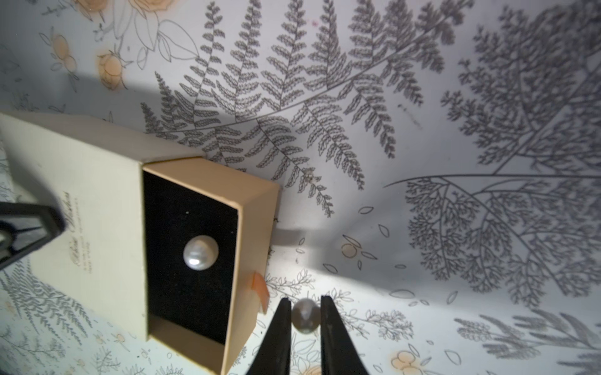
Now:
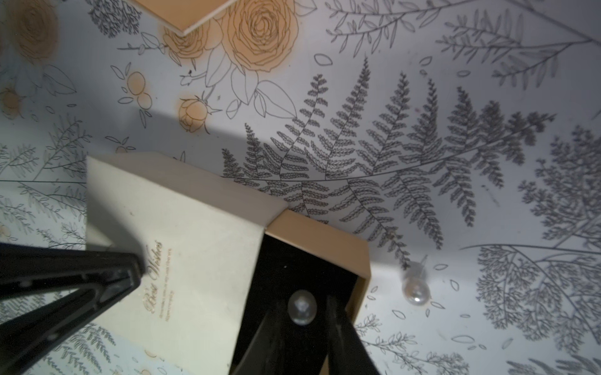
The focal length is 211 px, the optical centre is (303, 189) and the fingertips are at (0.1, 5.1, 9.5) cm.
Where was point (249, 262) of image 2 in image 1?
[136, 202]
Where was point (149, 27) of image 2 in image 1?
out of view
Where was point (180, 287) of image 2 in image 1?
[92, 237]
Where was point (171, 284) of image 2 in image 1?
[85, 235]
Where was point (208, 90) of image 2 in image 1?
[118, 42]
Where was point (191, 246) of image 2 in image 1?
[89, 192]
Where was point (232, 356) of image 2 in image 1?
[146, 306]
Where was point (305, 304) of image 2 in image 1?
[200, 248]
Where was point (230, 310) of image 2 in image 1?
[134, 256]
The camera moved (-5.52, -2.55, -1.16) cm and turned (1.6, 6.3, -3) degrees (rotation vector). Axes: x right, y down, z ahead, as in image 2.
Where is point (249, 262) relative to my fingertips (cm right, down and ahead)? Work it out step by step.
Match in image 1: (136, 202)
Lens distortion: small
With the camera's turn undone = (136, 202) rotated by (-1.6, -6.3, 3) degrees = (93, 199)
Shift in x = 93 - 249 = -156 px
Pixels from centre = 93 - 303 = -210 px
Depth = (focal length · move right - pixels from centre · move ahead) / shift = (211 · (-5.52) - (-210) · (-1.16)) / (-156) = (-1164.72 - 243.6) / (-156) = -1408.32 / (-156) = 9.0 cm
Right of the camera ≈ -2.3 cm
Down from the camera ≈ 2.9 cm
From the fingertips = (right, down, depth) - fingertips = (-2.3, 2.9, 9.0) - (0.1, 5.1, 9.5) = (-2.4, -2.2, -0.5) cm
Between the fingers? no
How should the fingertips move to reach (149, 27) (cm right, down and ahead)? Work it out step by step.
Match in image 1: out of view, so can't triangulate
Depth ≈ 11.5 cm
Right of the camera ≈ -8.4 cm
Down from the camera ≈ -8.3 cm
From the fingertips = (right, down, depth) - fingertips = (-8.4, -8.3, 11.5) - (0.1, 5.1, 9.5) = (-8.5, -13.4, 2.0) cm
Between the fingers? no
